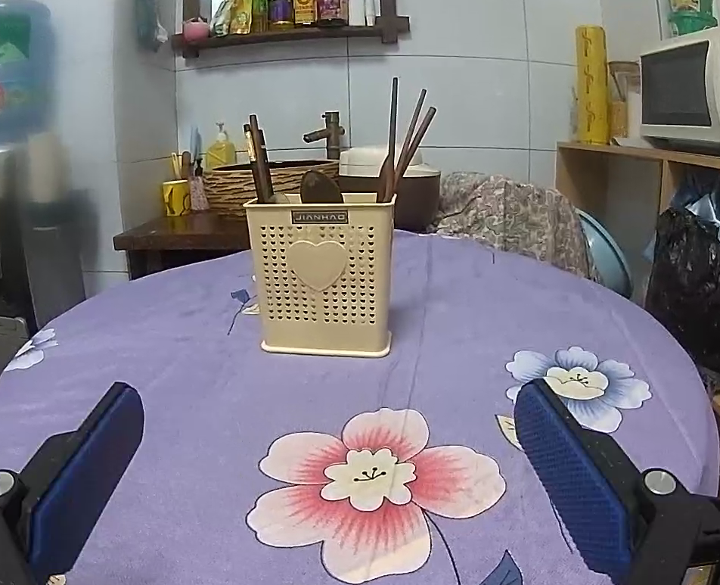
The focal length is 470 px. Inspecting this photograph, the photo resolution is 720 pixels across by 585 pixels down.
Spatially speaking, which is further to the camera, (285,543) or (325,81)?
(325,81)

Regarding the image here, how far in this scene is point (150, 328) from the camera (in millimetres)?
519

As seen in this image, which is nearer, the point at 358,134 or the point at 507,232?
the point at 507,232

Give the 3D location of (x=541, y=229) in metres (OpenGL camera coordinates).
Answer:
(0.424, 0.139, -1.019)

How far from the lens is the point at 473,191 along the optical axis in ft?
3.55

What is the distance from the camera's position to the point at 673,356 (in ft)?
1.35

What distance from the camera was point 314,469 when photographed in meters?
0.30

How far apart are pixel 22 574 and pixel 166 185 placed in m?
1.42

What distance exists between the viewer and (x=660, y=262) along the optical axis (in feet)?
2.47

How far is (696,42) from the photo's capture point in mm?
684

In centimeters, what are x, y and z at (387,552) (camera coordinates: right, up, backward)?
(1.8, -14.7, -23.4)

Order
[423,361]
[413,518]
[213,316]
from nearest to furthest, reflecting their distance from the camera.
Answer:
1. [413,518]
2. [423,361]
3. [213,316]

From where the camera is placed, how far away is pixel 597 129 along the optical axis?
1.17 m

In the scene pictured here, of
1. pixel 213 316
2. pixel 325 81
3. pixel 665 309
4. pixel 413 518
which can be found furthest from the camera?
pixel 325 81

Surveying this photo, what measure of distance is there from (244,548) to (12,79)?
117.4 cm

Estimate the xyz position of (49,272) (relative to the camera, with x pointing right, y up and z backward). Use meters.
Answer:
(-0.799, 0.036, -1.010)

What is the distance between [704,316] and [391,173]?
61.7 cm

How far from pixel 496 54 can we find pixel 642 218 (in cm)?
68.7

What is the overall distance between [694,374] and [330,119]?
1.20 metres

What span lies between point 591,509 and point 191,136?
1528 millimetres

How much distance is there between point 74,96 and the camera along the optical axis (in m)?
1.00

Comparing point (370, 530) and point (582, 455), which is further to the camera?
point (370, 530)

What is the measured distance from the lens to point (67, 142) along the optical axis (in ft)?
3.43
